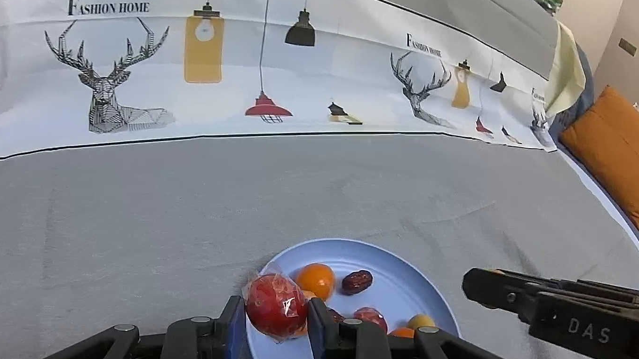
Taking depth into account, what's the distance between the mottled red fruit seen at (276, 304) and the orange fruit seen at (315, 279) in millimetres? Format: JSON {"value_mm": 155}
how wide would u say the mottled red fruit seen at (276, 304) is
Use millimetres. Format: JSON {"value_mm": 26}
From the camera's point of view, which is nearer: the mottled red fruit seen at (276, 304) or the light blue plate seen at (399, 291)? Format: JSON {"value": "mottled red fruit"}
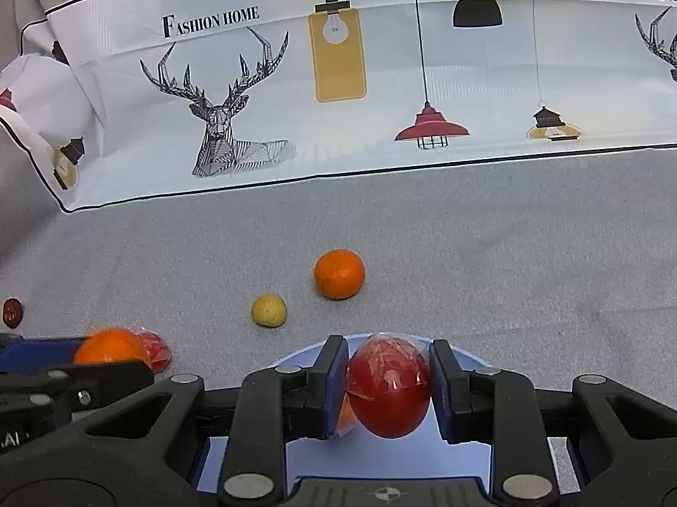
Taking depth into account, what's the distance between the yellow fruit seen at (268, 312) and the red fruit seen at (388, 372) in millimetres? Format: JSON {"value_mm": 235}
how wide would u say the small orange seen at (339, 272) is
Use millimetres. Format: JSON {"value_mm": 39}
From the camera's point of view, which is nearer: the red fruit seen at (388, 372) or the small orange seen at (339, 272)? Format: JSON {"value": "red fruit"}
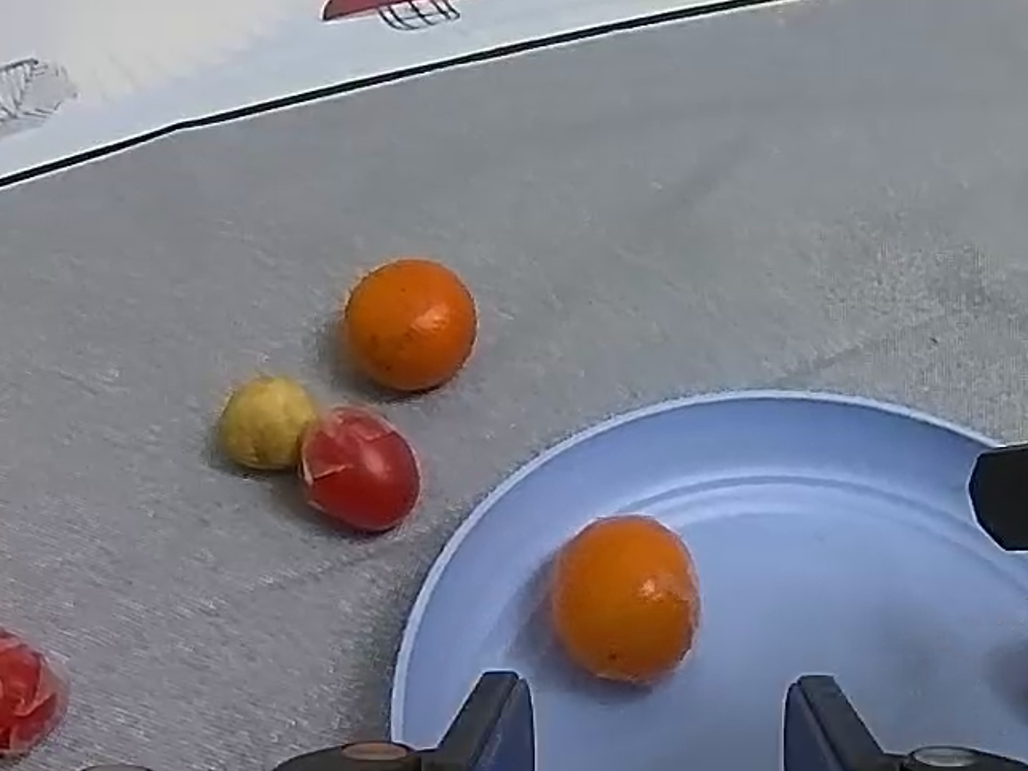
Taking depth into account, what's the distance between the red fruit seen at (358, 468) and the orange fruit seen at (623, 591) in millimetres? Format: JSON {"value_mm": 80}
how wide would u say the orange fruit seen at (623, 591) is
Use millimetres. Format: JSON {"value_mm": 34}
